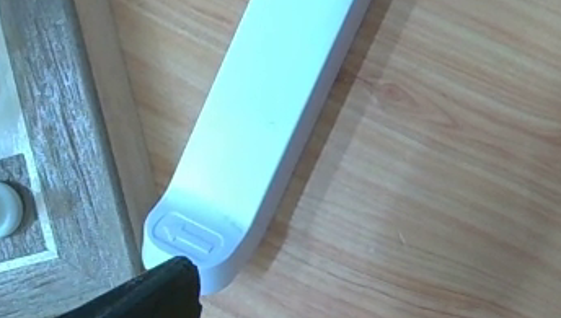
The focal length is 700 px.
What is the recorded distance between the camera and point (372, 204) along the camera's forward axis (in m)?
0.225

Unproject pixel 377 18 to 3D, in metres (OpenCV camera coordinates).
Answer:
(0.032, -0.045, 0.224)

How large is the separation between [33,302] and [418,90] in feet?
0.446

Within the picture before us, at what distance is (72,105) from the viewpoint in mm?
229

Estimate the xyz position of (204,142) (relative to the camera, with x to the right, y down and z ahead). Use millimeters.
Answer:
(-22, -5, 220)

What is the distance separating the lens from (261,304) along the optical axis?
236 mm

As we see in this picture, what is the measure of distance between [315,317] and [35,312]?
86 millimetres

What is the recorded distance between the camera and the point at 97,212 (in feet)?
0.741

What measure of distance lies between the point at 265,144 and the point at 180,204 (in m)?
0.032

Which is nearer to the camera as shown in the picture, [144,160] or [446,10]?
[446,10]

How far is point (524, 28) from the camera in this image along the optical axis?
21.0 cm

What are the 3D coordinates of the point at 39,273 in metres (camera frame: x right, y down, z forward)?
(-0.072, 0.035, 0.231)

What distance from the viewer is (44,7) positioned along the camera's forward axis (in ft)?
0.760

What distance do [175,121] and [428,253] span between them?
0.311 feet

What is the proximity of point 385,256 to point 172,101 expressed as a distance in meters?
0.088

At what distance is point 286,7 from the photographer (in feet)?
0.697

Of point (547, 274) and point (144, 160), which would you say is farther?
point (144, 160)

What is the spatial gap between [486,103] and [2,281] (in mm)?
160

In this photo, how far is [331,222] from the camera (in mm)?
229

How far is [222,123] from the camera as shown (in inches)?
8.60
